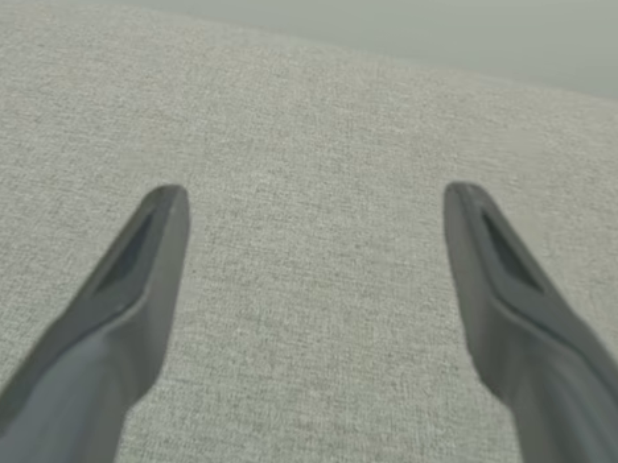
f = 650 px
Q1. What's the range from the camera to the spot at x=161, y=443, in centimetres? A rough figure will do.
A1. ~20 cm

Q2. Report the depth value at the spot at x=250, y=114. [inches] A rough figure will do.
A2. ~13 in

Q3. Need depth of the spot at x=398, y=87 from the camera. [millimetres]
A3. ~398 mm

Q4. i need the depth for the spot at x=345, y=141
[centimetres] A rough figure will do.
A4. ~33 cm

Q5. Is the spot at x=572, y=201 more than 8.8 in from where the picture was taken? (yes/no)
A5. yes

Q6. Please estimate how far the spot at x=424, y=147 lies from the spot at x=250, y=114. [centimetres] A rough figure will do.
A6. ~9 cm

